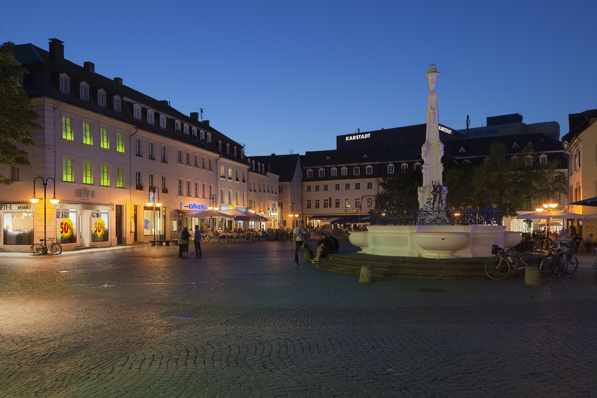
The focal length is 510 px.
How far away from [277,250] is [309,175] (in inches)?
2015

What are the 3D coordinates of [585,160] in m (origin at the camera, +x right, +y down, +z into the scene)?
(18.78, -2.50, 33.09)

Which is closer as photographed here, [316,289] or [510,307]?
[510,307]

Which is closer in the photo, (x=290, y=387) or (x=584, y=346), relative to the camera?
(x=290, y=387)

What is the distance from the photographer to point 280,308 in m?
9.87

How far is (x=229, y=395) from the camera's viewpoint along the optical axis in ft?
15.8

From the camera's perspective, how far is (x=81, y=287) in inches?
517

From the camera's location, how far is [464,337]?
7.10 meters

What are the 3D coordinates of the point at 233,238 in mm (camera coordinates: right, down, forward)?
(-5464, 3328, 42469)

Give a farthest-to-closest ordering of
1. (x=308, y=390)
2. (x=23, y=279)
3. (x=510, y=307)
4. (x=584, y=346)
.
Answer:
(x=23, y=279), (x=510, y=307), (x=584, y=346), (x=308, y=390)

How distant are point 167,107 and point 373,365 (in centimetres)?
4816

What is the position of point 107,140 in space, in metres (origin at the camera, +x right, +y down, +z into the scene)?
(-12.81, -3.90, 33.97)

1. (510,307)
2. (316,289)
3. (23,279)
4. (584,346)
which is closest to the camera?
(584,346)

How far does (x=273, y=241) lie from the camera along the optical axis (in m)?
43.8

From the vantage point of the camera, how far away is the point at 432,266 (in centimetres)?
1428

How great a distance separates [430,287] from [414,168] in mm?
55572

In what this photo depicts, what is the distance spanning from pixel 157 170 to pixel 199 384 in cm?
3696

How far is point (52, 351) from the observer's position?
6.54 metres

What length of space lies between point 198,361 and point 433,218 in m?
13.4

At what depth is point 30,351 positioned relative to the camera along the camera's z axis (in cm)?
654

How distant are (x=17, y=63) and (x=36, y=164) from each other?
6.56m

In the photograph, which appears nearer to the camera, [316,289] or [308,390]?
[308,390]

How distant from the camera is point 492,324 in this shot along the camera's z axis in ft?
26.1
